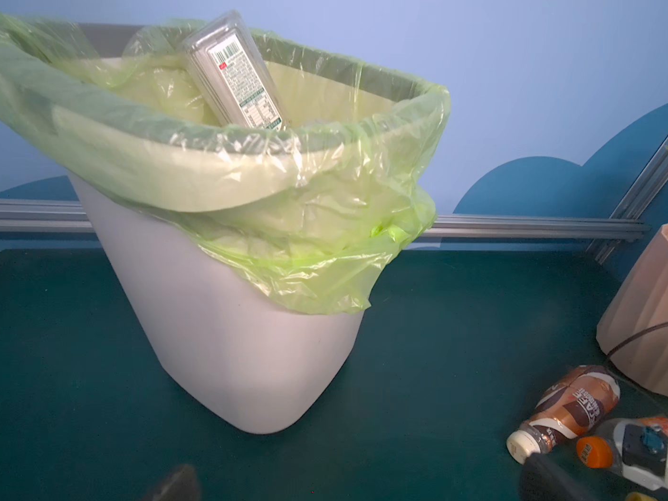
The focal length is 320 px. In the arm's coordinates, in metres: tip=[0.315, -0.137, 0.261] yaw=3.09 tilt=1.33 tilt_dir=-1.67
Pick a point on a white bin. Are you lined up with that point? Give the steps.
White bin: at (256, 358)
Spot straight below the gripper: below the image
Gap right in the image ≈ -0.051 m
Gap up in the image ≈ 0.108 m
Image right, in the arm's axes = (cos(yaw), sin(yaw)) = (cos(3.09), sin(3.09)) = (-0.999, 0.052)
Image up, in the arm's axes = (-sin(yaw), cos(yaw)) = (-0.052, -0.999)
Move = gap right × image right + gap up × image up = -0.051 × (-0.999, 0.052) + 0.108 × (-0.052, -0.999) = (0.045, -0.111) m
Target = tip + move = (0.315, -0.137) + (0.045, -0.111) = (0.360, -0.248) m
Length of the move = √(0.045² + (-0.111)²) = 0.120 m
Lined up (within 0.02 m)? 0.120 ≥ 0.02, so no
